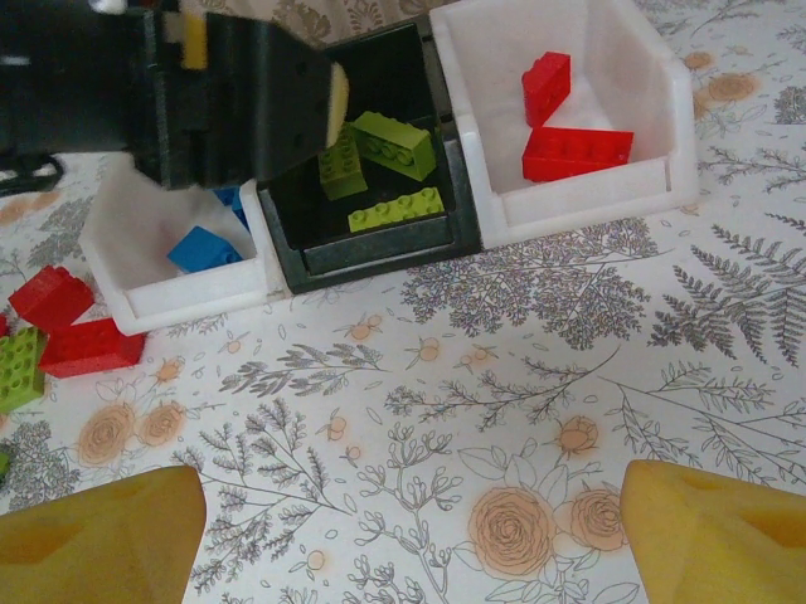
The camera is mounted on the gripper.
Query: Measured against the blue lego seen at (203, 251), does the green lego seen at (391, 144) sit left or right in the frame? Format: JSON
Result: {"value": "right"}
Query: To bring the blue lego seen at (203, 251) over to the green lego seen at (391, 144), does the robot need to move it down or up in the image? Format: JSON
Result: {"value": "up"}
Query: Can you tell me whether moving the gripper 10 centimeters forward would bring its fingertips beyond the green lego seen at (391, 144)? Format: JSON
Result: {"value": false}
